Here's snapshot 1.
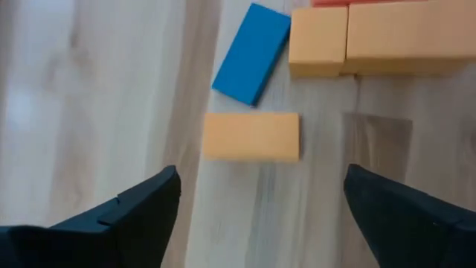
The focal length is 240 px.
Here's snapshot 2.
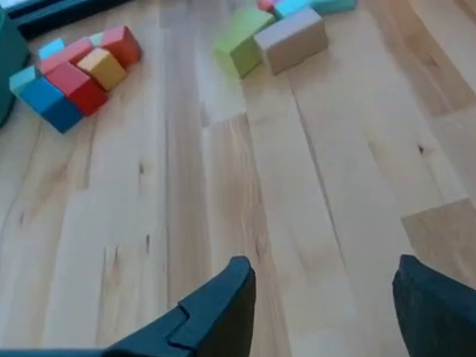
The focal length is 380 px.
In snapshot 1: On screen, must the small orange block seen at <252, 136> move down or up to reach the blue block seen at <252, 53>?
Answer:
up
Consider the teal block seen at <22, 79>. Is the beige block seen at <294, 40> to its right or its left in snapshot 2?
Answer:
right
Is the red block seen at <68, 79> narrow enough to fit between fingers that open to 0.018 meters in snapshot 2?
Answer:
nope
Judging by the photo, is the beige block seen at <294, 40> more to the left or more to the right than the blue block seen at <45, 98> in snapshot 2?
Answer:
right
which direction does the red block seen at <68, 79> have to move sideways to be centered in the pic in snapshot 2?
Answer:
right
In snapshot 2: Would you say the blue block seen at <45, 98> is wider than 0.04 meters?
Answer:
nope
